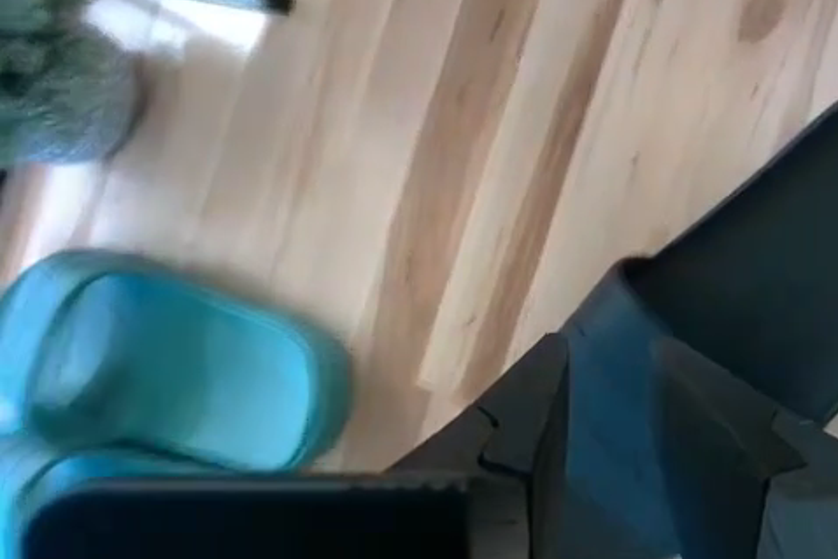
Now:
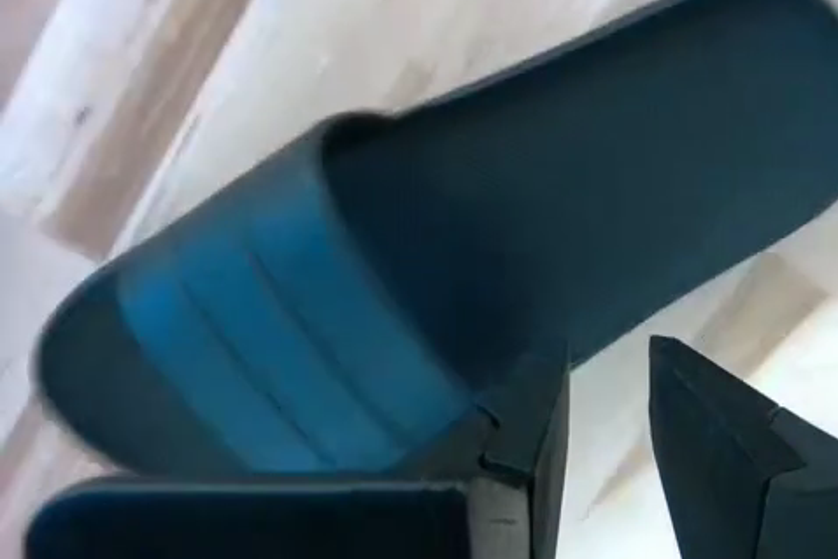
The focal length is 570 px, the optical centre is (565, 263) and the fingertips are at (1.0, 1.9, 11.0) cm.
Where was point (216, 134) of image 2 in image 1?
[544, 305]
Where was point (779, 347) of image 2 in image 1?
out of view
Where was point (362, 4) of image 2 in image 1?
[616, 196]
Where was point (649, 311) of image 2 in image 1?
out of view
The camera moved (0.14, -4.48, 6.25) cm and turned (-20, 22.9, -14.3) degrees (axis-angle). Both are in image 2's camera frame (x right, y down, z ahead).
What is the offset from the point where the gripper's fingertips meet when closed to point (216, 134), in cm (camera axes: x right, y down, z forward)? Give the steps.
Match in image 1: (544, 305)
Lens distortion: small
Corrected for the turn = (544, 305) rotated by (20, -22.9, 14.3) degrees = (309, 55)
Shift in x = 309 − 216 = 93 px
Pixels from centre = 309 − 565 = -256 px
Depth = (focal length × move right − pixels from centre × move ahead) ÷ shift = (570 × 0.14 − (-256) × 6.25) ÷ 93 = (79.8 − (-1600)) ÷ 93 = 1679.8 ÷ 93 = 18.1 cm
Right of the camera ≈ -11.2 cm
Down from the camera ≈ -4.2 cm
Offset = (right, down, depth) − fingertips = (-11.2, -4.2, 18.1) − (1.0, 1.9, 11.0) = (-12.2, -6.1, 7.1) cm
Between the fingers? no
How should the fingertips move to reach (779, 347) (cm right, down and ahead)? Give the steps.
Match in image 1: out of view, so can't triangulate
Estimated depth ≈ 21.1 cm
Right of the camera = (x − centre x) × depth ÷ focal length = (779 − 565) × 21.1 ÷ 570 = 7.9 cm
Down from the camera = (y − centre y) × depth ÷ focal length = (347 − 263) × 21.1 ÷ 570 = 3.1 cm
Offset = (right, down, depth) − fingertips = (7.9, 3.1, 21.1) − (1.0, 1.9, 11.0) = (6.9, 1.2, 10.1) cm
Between the fingers? no
